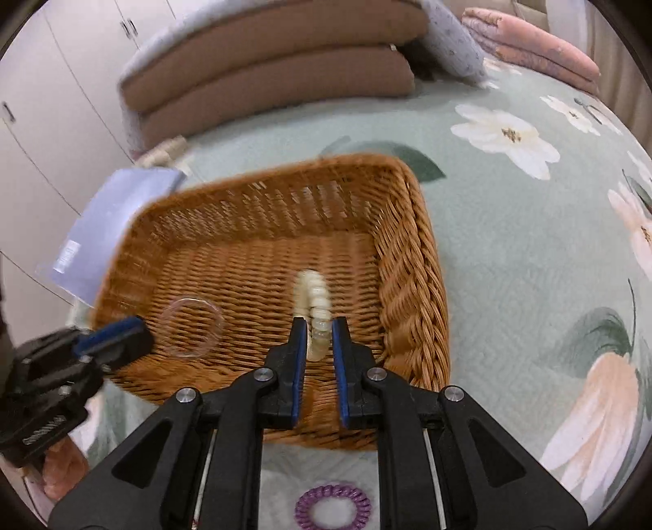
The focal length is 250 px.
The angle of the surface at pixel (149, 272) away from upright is 26 deg.
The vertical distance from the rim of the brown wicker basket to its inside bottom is 5 cm.
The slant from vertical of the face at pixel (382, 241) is 26 deg.
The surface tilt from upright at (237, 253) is 87 deg.
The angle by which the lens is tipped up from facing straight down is 33 deg.
